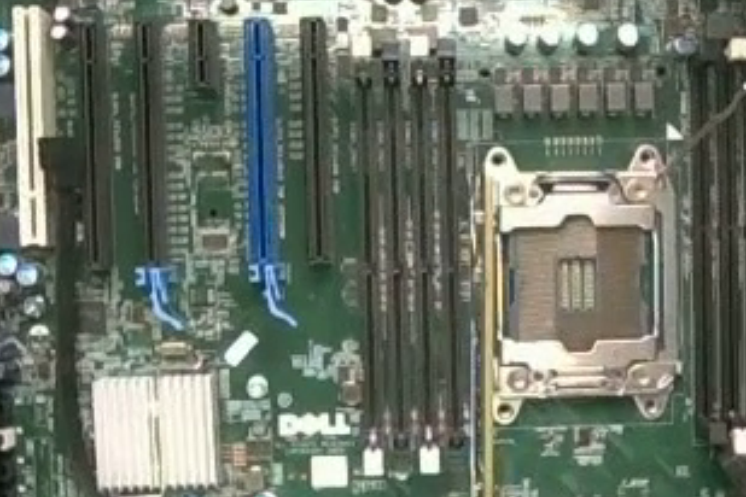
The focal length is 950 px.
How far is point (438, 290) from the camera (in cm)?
35.7
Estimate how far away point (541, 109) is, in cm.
35.2
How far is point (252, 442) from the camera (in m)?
0.359
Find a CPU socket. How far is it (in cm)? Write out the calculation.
Location: (583, 242)
Endpoints: (580, 172), (588, 396)
Apparent size = √((588 − 580)² + (396 − 172)²) = 224 px
Actual size ≈ 8.4 cm
Distance from the camera = focal length × actual size ÷ apparent size = 950 × 8.4 ÷ 224 = 35.6 cm
